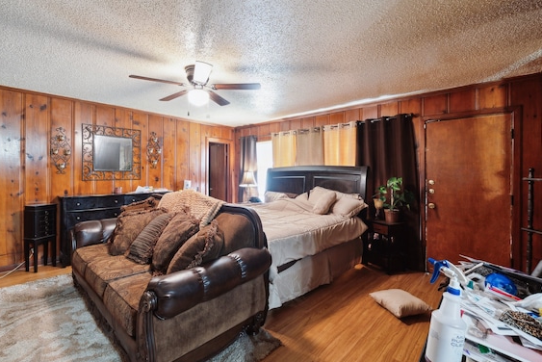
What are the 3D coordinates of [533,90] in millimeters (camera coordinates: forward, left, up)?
(2995, -2997, 1049)

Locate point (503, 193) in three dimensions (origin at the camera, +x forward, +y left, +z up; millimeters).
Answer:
(3168, -2797, -138)

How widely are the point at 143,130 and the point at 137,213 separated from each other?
251 centimetres

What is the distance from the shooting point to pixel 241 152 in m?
6.09

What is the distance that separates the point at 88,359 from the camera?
172 centimetres

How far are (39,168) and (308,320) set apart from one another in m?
4.21

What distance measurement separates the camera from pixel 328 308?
2564 mm

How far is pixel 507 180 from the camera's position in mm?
3141

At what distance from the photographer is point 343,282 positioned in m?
3.20

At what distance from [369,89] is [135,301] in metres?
3.53

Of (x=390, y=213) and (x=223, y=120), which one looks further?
(x=223, y=120)

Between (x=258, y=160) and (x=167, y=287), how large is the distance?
473cm

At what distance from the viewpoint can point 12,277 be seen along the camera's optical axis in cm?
302

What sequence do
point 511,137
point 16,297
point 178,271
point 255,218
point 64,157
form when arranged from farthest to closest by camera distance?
point 64,157 > point 511,137 > point 16,297 > point 255,218 > point 178,271

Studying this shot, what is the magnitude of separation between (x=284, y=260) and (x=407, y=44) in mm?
2273

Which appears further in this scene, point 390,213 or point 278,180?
point 278,180

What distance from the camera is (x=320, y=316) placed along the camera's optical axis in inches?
95.2

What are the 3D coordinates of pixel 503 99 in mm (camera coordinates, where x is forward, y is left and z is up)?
(3167, -2814, 999)

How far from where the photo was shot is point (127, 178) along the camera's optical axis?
4.40m

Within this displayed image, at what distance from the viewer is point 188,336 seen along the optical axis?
1.51m

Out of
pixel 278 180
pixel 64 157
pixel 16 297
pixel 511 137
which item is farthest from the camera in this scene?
pixel 278 180

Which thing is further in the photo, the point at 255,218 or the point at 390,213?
the point at 390,213

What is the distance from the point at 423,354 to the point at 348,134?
3876mm
